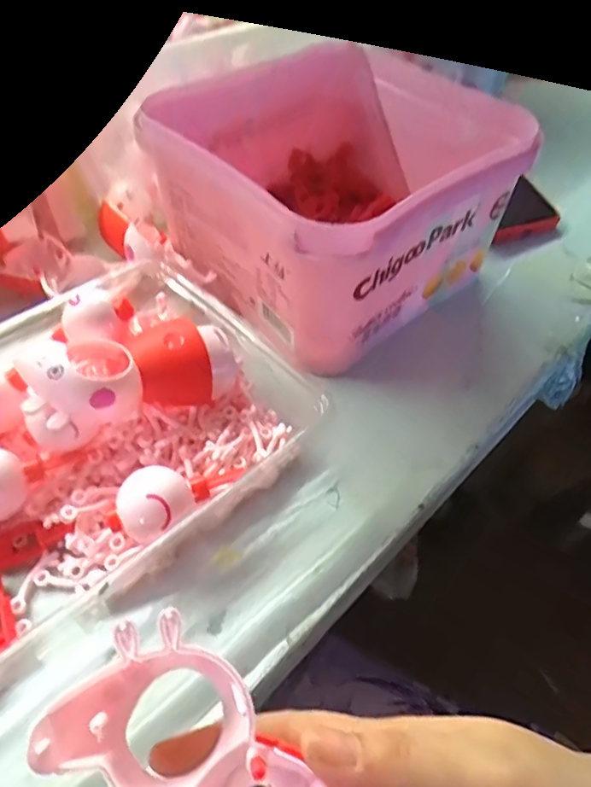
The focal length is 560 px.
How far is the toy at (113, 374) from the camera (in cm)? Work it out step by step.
Edges: (27, 388), (233, 353)
Physical span ≈ 10.8 cm
Apparent span = sqrt((233 - 27)^2 + (388 - 353)^2) = 209 px
Distance = focal length * physical span / apparent span = 560 * 10.8 / 209 = 28.9 cm
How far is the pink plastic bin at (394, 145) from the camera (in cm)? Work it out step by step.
Edges: (135, 140), (542, 140)
Physical span ≈ 27.7 cm
Apparent span = 542 - 135 = 407 px
Distance = focal length * physical span / apparent span = 560 * 27.7 / 407 = 38.1 cm
